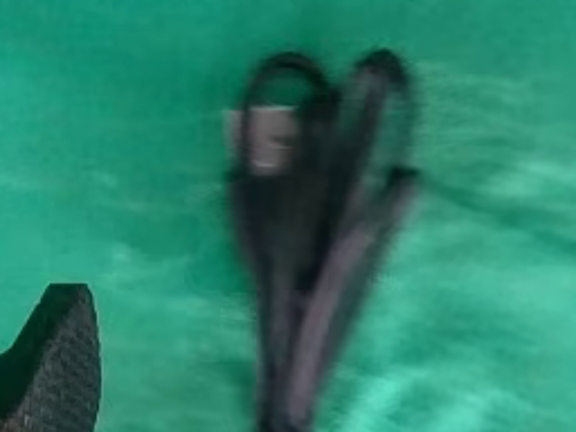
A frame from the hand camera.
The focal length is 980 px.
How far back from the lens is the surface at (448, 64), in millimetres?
About 185 millimetres.
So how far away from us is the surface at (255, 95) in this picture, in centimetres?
About 18.2 centimetres.
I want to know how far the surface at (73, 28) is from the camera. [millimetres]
About 176 millimetres.
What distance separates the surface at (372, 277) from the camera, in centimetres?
About 19.4 centimetres.
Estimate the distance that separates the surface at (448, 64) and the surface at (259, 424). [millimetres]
About 82 millimetres.
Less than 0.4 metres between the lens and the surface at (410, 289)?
Yes.
